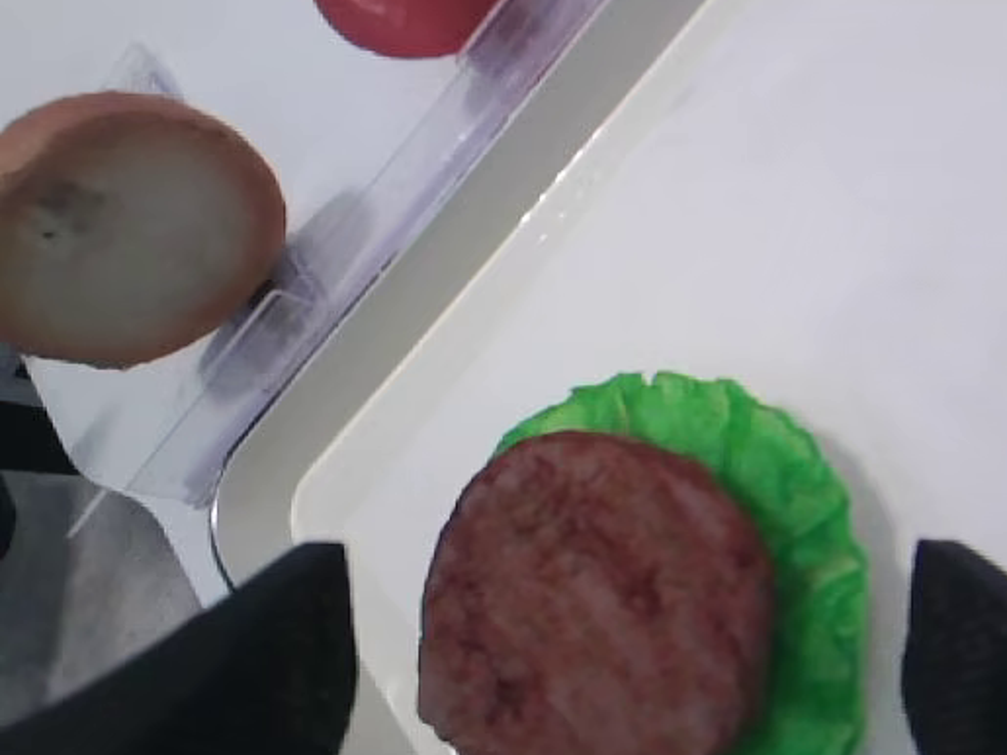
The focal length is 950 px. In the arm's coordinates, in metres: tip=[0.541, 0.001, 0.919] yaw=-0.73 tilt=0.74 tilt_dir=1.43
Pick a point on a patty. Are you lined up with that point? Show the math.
Patty: at (597, 611)
Spot straight below the gripper: (840, 609)
Offset right in the image ≈ -0.047 m
Offset up in the image ≈ -0.001 m
Image right, in the arm's axes = (cos(yaw), sin(yaw)) = (cos(-0.73), sin(-0.73)) = (0.745, -0.667)
Image up, in the arm's axes = (-sin(yaw), cos(yaw)) = (0.667, 0.745)
Move = offset right · image right + offset up · image up = -0.047 · (0.745, -0.667) + (-0.001) · (0.667, 0.745) = (-0.036, 0.031) m
Goal = tip + move = (0.541, 0.001) + (-0.036, 0.031) = (0.505, 0.032) m
Distance to move = √((-0.036)² + 0.031²) = 0.048 m
Lined up (within 0.02 m)? 0.048 ≥ 0.02, so no
